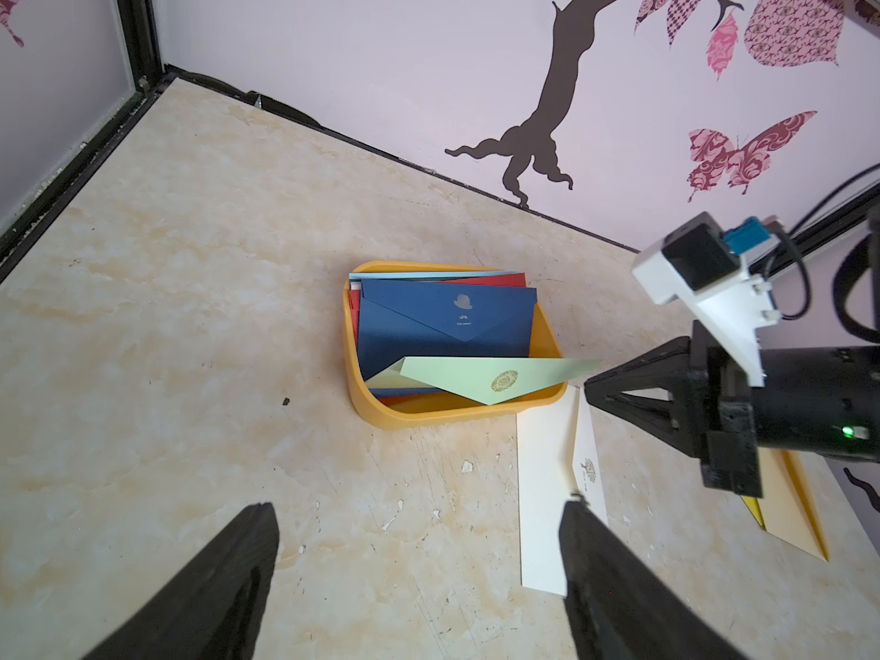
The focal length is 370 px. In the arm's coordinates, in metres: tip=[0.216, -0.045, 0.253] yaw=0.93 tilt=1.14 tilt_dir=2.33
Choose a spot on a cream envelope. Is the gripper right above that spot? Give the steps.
Cream envelope: pixel (544, 485)
Spot straight below the gripper: (303, 580)
Error right in the picture ~ 0.241 m
Error up in the picture ~ 0.082 m
Picture right, in the arm's axes = (cos(yaw), sin(yaw)) = (cos(0.93), sin(0.93)) = (0.598, 0.802)
Picture up, in the arm's axes = (-sin(yaw), cos(yaw)) = (-0.802, 0.598)
Move = error right * picture right + error up * picture up = 0.241 * (0.598, 0.802) + 0.082 * (-0.802, 0.598) = (0.078, 0.242) m
Goal = tip + move = (0.216, -0.045) + (0.078, 0.242) = (0.294, 0.197) m
Distance to move = sqrt(0.078**2 + 0.242**2) = 0.254 m
Lined up (within 0.02 m)? 0.254 >= 0.02, so no
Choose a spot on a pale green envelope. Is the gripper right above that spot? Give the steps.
Pale green envelope: pixel (495, 377)
Spot straight below the gripper: (303, 580)
Error right in the picture ~ 0.126 m
Error up in the picture ~ 0.130 m
Picture right, in the arm's axes = (cos(yaw), sin(yaw)) = (cos(0.93), sin(0.93)) = (0.598, 0.802)
Picture up, in the arm's axes = (-sin(yaw), cos(yaw)) = (-0.802, 0.598)
Move = error right * picture right + error up * picture up = 0.126 * (0.598, 0.802) + 0.130 * (-0.802, 0.598) = (-0.029, 0.179) m
Goal = tip + move = (0.216, -0.045) + (-0.029, 0.179) = (0.187, 0.134) m
Distance to move = sqrt((-0.029)**2 + 0.179**2) = 0.181 m
Lined up (within 0.02 m)? 0.181 >= 0.02, so no
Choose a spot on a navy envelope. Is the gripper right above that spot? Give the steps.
Navy envelope: pixel (443, 326)
Spot straight below the gripper: (303, 580)
Error right in the picture ~ 0.098 m
Error up in the picture ~ 0.197 m
Picture right, in the arm's axes = (cos(yaw), sin(yaw)) = (cos(0.93), sin(0.93)) = (0.598, 0.802)
Picture up, in the arm's axes = (-sin(yaw), cos(yaw)) = (-0.802, 0.598)
Move = error right * picture right + error up * picture up = 0.098 * (0.598, 0.802) + 0.197 * (-0.802, 0.598) = (-0.099, 0.196) m
Goal = tip + move = (0.216, -0.045) + (-0.099, 0.196) = (0.117, 0.151) m
Distance to move = sqrt((-0.099)**2 + 0.196**2) = 0.220 m
Lined up (within 0.02 m)? 0.220 >= 0.02, so no
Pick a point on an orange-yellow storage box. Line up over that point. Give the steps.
Orange-yellow storage box: pixel (392, 419)
Spot straight below the gripper: (303, 580)
Error right in the picture ~ 0.051 m
Error up in the picture ~ 0.104 m
Picture right, in the arm's axes = (cos(yaw), sin(yaw)) = (cos(0.93), sin(0.93)) = (0.598, 0.802)
Picture up, in the arm's axes = (-sin(yaw), cos(yaw)) = (-0.802, 0.598)
Move = error right * picture right + error up * picture up = 0.051 * (0.598, 0.802) + 0.104 * (-0.802, 0.598) = (-0.053, 0.103) m
Goal = tip + move = (0.216, -0.045) + (-0.053, 0.103) = (0.163, 0.058) m
Distance to move = sqrt((-0.053)**2 + 0.103**2) = 0.116 m
Lined up before moving (within 0.02 m)? 0.116 >= 0.02, so no
